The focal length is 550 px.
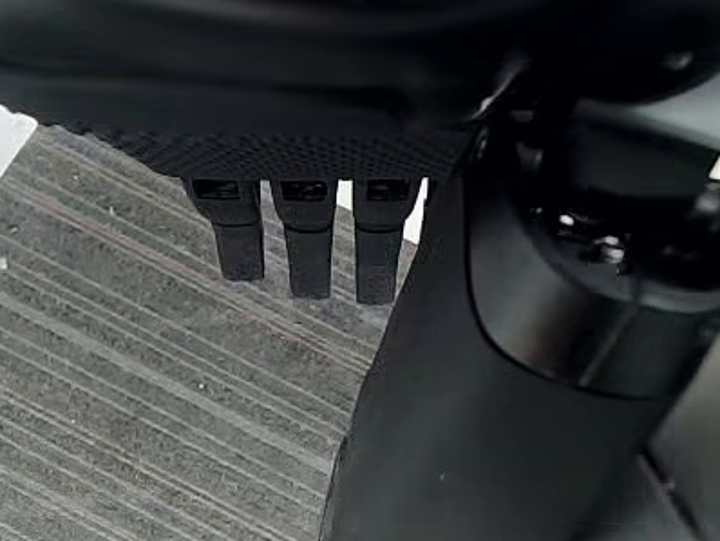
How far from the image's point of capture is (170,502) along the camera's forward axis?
1.718ft

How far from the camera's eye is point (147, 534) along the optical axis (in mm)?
516

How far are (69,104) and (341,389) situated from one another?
0.52m

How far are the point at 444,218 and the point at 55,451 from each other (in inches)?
22.83

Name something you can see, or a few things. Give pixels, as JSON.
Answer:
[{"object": "dark striped floor", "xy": [58, 446]}]

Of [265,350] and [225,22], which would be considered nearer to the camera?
[225,22]

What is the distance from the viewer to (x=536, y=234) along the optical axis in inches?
2.14

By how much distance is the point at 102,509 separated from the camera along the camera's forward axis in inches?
20.36

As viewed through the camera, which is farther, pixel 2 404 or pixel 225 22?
pixel 2 404

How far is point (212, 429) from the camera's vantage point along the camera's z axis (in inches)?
21.33

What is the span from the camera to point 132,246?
0.58 meters

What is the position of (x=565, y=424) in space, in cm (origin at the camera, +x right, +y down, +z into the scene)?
(2.2, 1.7, 6.0)

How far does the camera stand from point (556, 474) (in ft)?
0.22

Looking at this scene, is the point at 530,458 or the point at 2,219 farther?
the point at 2,219

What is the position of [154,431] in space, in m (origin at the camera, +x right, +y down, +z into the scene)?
(-0.203, 0.159, 0.537)

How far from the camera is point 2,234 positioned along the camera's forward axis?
1.850ft

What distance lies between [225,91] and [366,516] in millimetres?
71
